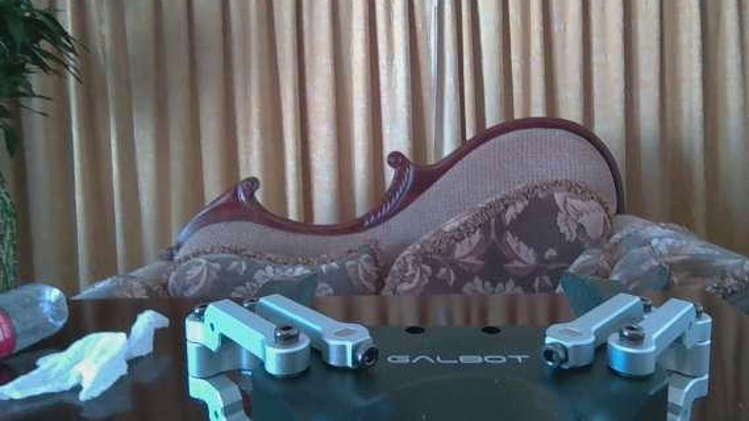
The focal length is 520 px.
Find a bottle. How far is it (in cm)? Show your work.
Pixel: (33, 309)
Opposite edges: (34, 284), (34, 342)
Apparent size = 342 − 284 = 58 px
Actual size ≈ 6.5 cm
Distance from the camera = focal length × actual size ÷ apparent size = 520 × 6.5 ÷ 58 = 58.3 cm
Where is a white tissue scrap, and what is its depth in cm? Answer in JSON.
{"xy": [92, 363], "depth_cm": 47.5}
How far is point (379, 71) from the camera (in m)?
2.41
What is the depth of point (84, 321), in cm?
65.1
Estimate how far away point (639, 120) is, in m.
2.39
